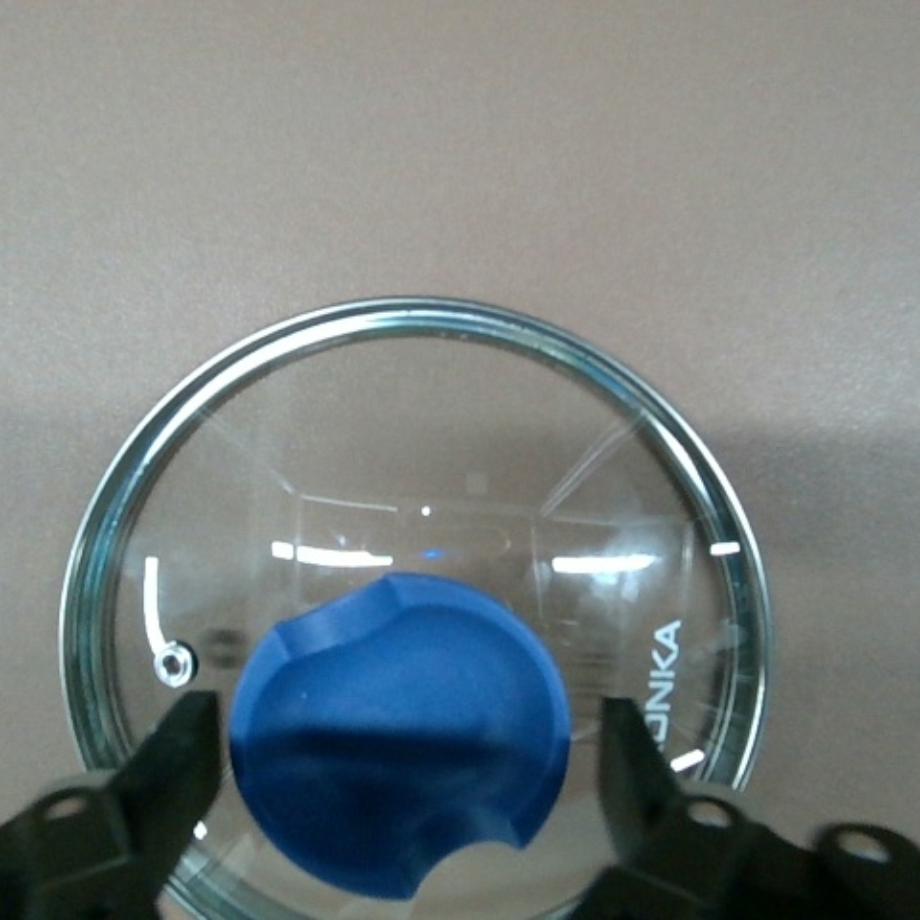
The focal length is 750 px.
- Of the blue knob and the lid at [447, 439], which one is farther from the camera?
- the lid
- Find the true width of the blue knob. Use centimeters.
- 6.0cm
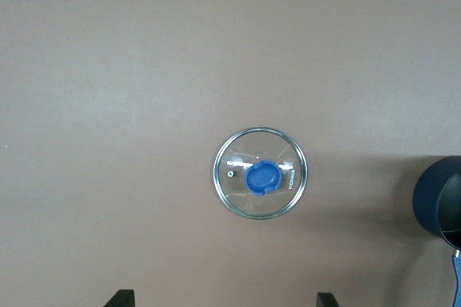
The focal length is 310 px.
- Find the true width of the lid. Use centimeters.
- 17.3cm
